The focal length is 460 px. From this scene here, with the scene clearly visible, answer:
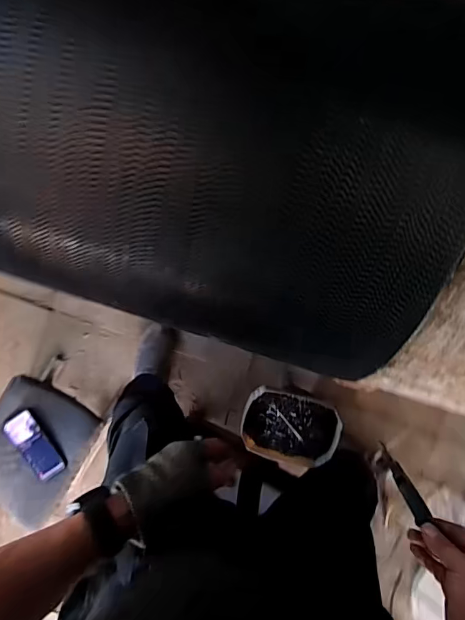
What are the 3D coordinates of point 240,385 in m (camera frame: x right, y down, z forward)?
(0.022, 0.214, 1.293)

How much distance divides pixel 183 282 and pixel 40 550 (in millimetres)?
351

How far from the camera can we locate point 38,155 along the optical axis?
1.799ft

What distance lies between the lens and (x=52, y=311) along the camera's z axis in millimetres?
1300

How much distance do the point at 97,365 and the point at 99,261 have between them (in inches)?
28.43

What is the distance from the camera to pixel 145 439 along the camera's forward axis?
2.421 feet

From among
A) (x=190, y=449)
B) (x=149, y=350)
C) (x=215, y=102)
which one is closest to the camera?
(x=190, y=449)

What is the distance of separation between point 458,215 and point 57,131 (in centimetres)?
47.6

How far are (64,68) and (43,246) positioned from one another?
23.1 cm

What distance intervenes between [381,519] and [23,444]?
1027 millimetres

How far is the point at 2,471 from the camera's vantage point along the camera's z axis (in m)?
1.05

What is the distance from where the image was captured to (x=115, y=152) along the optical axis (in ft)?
1.78

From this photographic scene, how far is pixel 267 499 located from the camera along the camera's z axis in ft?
2.67

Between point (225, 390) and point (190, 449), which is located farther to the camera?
point (225, 390)

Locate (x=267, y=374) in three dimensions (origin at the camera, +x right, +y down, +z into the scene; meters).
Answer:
(0.096, 0.177, 1.258)

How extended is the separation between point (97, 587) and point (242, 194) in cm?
53.7

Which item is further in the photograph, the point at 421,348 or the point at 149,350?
the point at 149,350

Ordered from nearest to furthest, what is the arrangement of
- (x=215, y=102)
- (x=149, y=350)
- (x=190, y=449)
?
(x=190, y=449), (x=215, y=102), (x=149, y=350)

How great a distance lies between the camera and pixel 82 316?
1.30 m

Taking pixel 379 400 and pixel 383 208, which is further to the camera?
pixel 379 400

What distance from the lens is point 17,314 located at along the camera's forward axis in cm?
129.2

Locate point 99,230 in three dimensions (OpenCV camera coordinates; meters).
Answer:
(-0.176, -0.105, 0.604)

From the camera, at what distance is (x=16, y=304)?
1285mm
